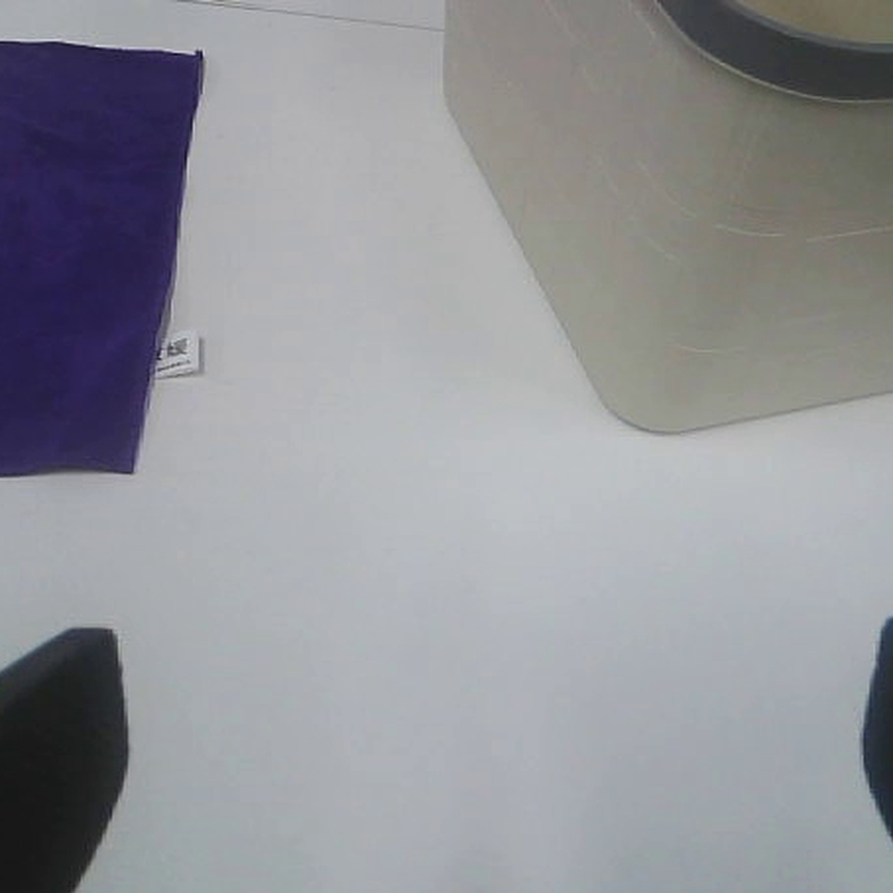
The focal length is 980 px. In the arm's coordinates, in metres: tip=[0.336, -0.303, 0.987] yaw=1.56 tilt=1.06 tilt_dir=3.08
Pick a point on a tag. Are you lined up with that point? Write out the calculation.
Tag: at (178, 353)
Spot straight below the gripper: below the picture
Error right in the picture: about -0.117 m
Error up in the picture: about 0.272 m
Picture right, in the arm's axes = (cos(yaw), sin(yaw)) = (cos(1.56), sin(1.56)) = (0.011, 1.000)
Picture up, in the arm's axes = (-sin(yaw), cos(yaw)) = (-1.000, 0.011)
Move = error right * picture right + error up * picture up = -0.117 * (0.011, 1.000) + 0.272 * (-1.000, 0.011) = (-0.273, -0.114) m
Goal = tip + move = (0.336, -0.303) + (-0.273, -0.114) = (0.063, -0.417) m
Length of the move = sqrt((-0.273)^2 + (-0.114)^2) = 0.296 m
Lined up (within 0.02 m)? 0.296 >= 0.02, so no
